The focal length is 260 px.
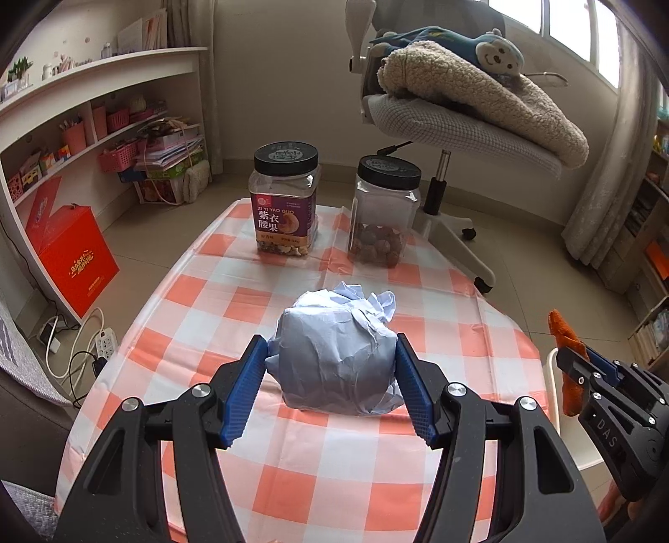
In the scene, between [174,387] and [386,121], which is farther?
[386,121]

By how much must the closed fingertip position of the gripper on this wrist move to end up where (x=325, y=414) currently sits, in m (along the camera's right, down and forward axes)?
(-0.004, 0.114, 0.118)

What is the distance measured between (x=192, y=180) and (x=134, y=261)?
463 millimetres

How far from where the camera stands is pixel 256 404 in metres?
0.251

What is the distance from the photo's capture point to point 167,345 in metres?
0.287

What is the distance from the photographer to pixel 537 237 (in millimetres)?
1059

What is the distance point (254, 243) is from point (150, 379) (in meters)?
0.287

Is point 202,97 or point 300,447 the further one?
point 202,97

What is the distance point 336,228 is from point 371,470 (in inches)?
15.73

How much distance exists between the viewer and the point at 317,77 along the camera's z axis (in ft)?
2.943

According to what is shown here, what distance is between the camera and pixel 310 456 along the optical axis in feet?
0.702

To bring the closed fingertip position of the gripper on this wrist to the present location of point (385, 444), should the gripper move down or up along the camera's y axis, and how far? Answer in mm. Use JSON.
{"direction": "down", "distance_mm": 142}

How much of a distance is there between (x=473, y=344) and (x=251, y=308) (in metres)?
0.317

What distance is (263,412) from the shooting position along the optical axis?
0.245 m

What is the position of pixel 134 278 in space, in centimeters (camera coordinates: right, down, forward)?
(-68.3, 0.8, 71.8)

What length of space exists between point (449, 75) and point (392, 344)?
0.457 m

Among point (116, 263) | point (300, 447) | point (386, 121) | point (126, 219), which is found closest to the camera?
point (300, 447)

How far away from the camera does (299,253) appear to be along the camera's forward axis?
1.387 feet

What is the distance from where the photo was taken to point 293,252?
0.421 m

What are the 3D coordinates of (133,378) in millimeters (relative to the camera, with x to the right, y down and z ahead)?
(-254, 132, 244)

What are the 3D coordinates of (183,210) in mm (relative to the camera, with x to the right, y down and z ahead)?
(-671, -304, 1027)

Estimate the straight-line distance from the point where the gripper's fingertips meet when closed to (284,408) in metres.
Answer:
0.169

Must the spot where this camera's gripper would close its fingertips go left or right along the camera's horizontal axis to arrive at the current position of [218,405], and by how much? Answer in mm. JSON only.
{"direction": "left", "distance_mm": 35}

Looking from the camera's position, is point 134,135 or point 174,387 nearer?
point 174,387

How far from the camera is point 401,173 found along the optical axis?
1.057ft

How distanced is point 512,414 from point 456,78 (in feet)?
1.586

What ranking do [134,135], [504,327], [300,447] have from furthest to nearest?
[134,135] > [504,327] > [300,447]
